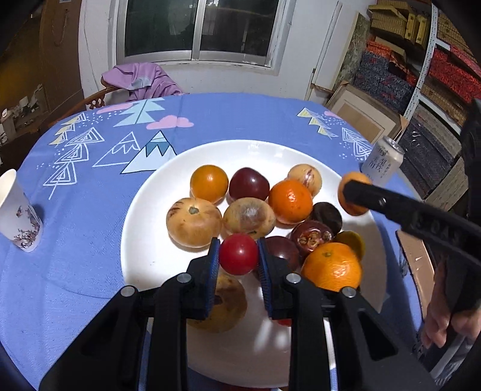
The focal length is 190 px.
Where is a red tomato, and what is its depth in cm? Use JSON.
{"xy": [237, 251], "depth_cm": 10.6}
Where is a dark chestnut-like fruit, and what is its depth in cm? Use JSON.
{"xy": [326, 213], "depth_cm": 17.5}
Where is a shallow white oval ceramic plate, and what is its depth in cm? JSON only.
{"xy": [249, 355], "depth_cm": 9.9}
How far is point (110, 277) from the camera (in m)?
0.13
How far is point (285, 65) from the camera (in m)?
1.04
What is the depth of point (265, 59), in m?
1.08
